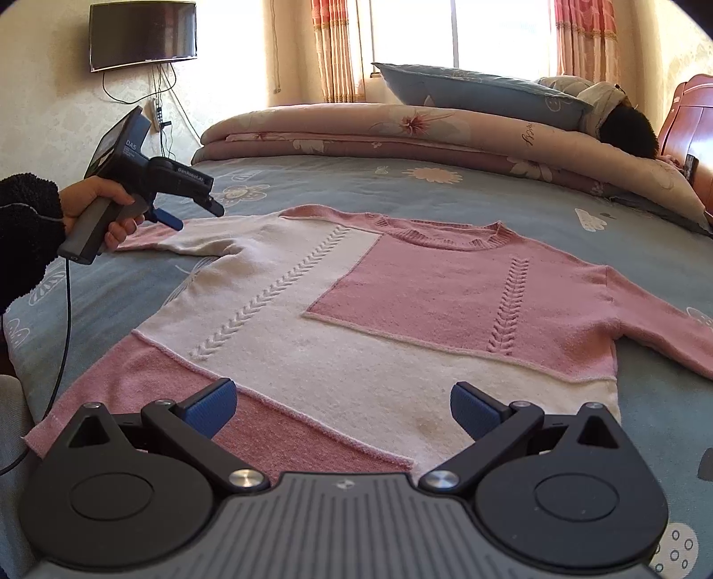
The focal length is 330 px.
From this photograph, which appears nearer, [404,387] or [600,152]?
[404,387]

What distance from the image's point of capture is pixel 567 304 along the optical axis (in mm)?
283

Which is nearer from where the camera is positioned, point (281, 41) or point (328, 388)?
point (328, 388)

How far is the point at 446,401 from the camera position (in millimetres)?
213

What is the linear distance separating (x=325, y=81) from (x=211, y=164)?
5.751ft

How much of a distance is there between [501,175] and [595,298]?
2.052 ft

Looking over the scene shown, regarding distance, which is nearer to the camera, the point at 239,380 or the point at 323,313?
the point at 239,380

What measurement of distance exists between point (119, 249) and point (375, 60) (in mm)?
2656

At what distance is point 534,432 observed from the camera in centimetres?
7.4

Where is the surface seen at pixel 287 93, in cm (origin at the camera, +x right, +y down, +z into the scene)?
(-49.3, -180.0, 238.5)

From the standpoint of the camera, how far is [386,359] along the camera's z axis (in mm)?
250

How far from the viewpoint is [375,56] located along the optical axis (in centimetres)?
218.5

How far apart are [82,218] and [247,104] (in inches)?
92.20

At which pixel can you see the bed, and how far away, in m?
(312, 178), 0.759 m

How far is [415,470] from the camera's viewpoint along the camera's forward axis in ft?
0.565

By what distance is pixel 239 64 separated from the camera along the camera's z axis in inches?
73.25

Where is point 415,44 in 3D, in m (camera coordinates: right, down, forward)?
(0.552, -2.057, 1.982)

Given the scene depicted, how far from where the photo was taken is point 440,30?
5.946ft
